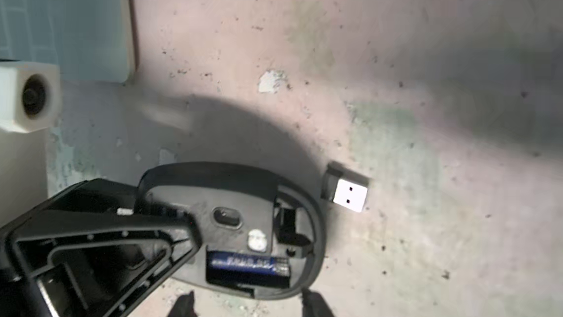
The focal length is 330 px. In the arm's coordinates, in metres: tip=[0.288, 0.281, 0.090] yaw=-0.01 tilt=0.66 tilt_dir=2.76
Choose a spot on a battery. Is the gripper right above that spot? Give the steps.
Battery: at (247, 266)
Going straight down, the gripper lands at: (342, 198)
Error right in the image ≈ -0.035 m
Error up in the image ≈ -0.032 m
Image right, in the arm's axes = (cos(yaw), sin(yaw)) = (cos(-0.01), sin(-0.01)) = (1.000, -0.010)
Image up, in the arm's axes = (-sin(yaw), cos(yaw)) = (0.010, 1.000)
Move = error right * image right + error up * image up = -0.035 * (1.000, -0.010) + (-0.032) * (0.010, 1.000) = (-0.035, -0.032) m
Target = tip + move = (0.288, 0.281) + (-0.035, -0.032) = (0.253, 0.249) m
Distance to move = sqrt((-0.035)^2 + (-0.032)^2) = 0.047 m
Lined up (within 0.02 m)? 0.047 >= 0.02, so no
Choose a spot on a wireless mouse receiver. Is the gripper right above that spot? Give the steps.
Wireless mouse receiver: at (345, 192)
Going straight down, the gripper lands at: (342, 198)
Error right in the image ≈ 0.001 m
Error up in the image ≈ 0.004 m
Image right, in the arm's axes = (cos(yaw), sin(yaw)) = (cos(-0.01), sin(-0.01)) = (1.000, -0.010)
Image up, in the arm's axes = (-sin(yaw), cos(yaw)) = (0.010, 1.000)
Move = error right * image right + error up * image up = 0.001 * (1.000, -0.010) + 0.004 * (0.010, 1.000) = (0.001, 0.004) m
Target = tip + move = (0.288, 0.281) + (0.001, 0.004) = (0.289, 0.285) m
Distance to move = sqrt(0.001^2 + 0.004^2) = 0.004 m
Lined up (within 0.02 m)? 0.004 < 0.02, so yes
